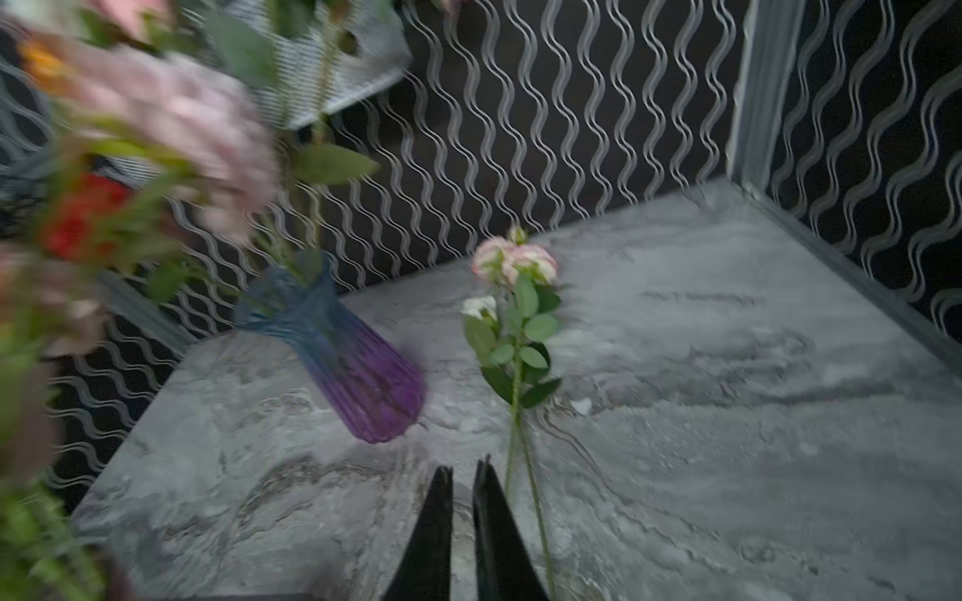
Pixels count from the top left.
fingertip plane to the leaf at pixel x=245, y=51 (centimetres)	16
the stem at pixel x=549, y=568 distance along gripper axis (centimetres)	10
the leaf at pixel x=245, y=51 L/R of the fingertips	left
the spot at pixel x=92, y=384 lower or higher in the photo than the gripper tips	higher
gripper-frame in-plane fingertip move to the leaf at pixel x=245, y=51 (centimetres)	13 to the left / 12 up
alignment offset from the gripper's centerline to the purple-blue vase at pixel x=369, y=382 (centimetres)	12 to the left / 17 down
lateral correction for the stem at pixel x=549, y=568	right
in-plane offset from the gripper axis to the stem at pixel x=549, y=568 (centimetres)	7 to the right / 23 down
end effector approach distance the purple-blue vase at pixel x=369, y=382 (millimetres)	240
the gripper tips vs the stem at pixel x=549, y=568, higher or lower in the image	higher
